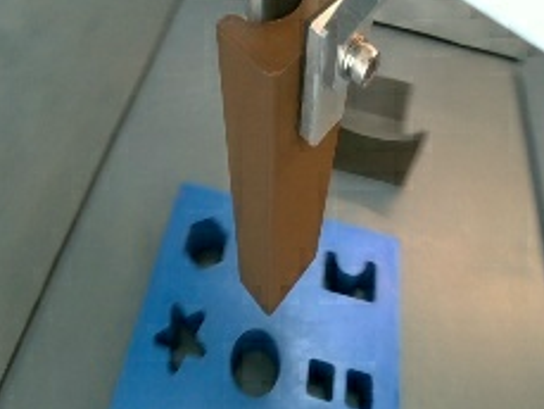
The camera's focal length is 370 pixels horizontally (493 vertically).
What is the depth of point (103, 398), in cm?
33.9
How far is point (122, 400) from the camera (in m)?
0.294
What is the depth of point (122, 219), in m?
0.420
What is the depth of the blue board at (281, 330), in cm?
32.5
